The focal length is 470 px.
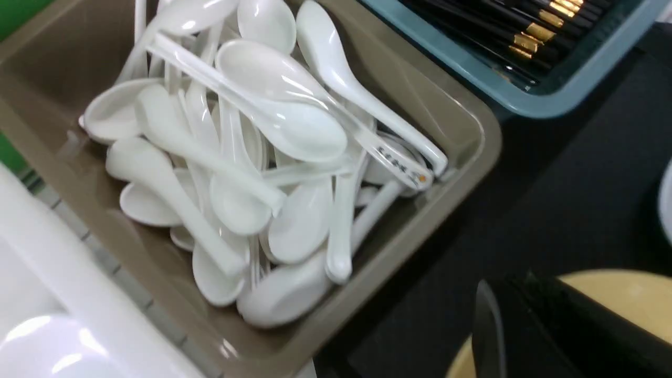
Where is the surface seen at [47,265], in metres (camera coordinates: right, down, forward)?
(-0.146, 0.035, 0.240)

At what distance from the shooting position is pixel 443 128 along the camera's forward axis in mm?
342

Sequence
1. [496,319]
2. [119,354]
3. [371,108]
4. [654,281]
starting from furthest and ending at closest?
1. [371,108]
2. [654,281]
3. [119,354]
4. [496,319]

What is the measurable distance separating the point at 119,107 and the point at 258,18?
0.123 meters

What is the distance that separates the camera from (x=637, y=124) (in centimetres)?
40.0

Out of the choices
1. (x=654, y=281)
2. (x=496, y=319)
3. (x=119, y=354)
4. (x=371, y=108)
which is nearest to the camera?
(x=496, y=319)

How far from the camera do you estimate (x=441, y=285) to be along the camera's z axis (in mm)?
367

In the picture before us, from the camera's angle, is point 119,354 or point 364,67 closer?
point 119,354

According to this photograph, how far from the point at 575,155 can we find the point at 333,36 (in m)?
0.221

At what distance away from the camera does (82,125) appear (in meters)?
0.363

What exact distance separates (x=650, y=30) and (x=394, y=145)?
0.255m

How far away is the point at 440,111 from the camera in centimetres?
33.5

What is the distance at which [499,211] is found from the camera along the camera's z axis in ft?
1.258

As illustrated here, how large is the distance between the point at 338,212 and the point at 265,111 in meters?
0.092

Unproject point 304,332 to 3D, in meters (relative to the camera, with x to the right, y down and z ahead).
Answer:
(-0.019, 0.079, 0.273)

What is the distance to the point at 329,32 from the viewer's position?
1.137 ft

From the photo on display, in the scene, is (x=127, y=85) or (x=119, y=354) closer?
(x=119, y=354)

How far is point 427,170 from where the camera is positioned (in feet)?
1.121

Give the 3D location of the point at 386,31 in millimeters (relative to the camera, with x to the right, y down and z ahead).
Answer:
(34, -116, 336)

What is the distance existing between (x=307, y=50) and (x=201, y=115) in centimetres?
9.1

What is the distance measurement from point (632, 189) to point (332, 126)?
0.250m

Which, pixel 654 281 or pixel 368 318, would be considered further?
pixel 368 318

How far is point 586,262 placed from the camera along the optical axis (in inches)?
14.51
